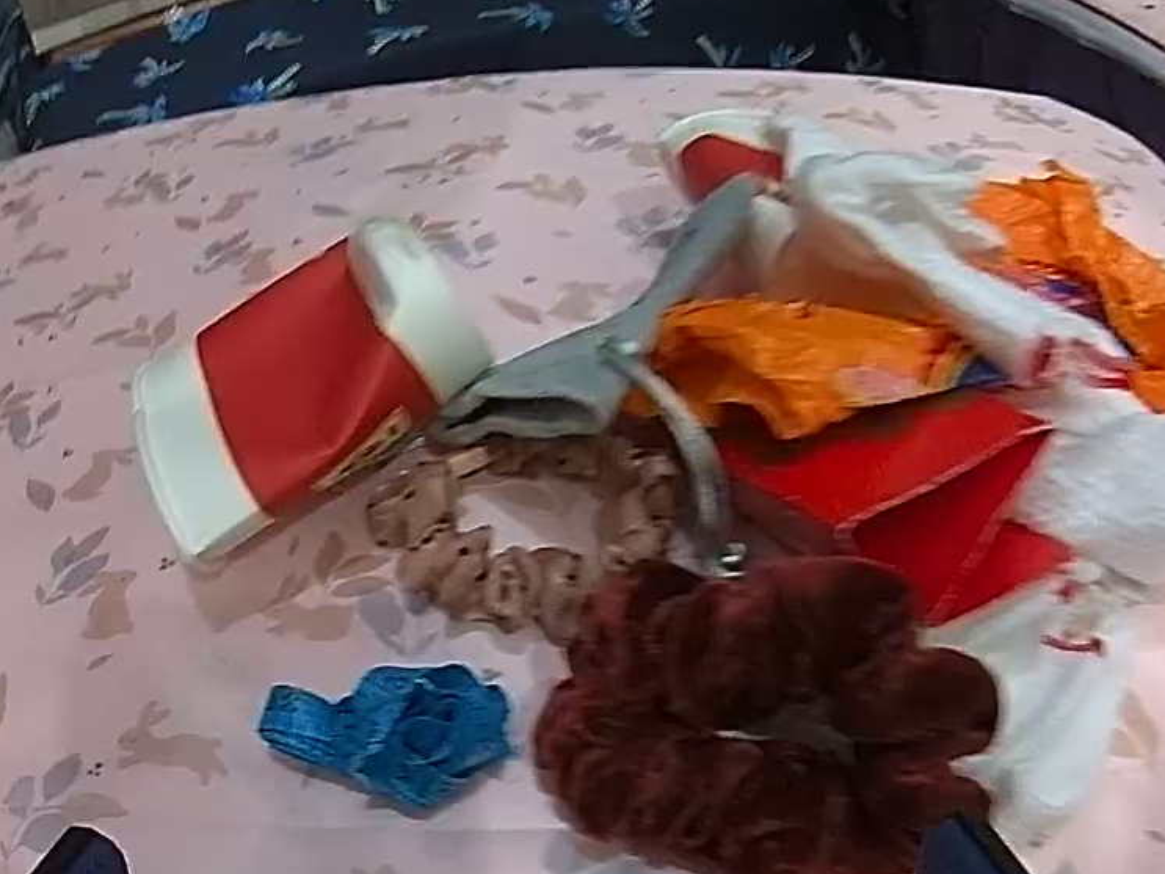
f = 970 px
Set the gripper width for the crumpled blue foil scrap: how wide is it (centimeters)? Just the number.
2.9
whats closer to the camera the dark red velvet scrunchie or the red-and-white paper cup
dark red velvet scrunchie
